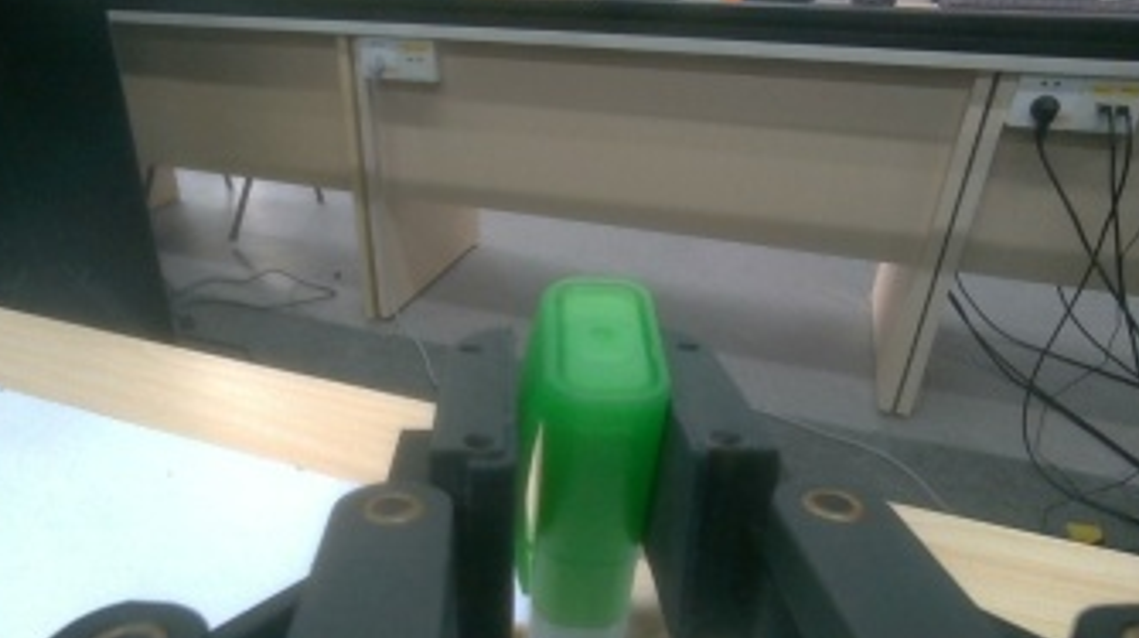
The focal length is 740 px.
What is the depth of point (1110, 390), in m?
1.611
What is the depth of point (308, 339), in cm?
180.1
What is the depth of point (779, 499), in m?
0.071
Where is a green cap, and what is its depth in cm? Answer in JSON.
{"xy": [595, 366], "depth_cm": 8.8}
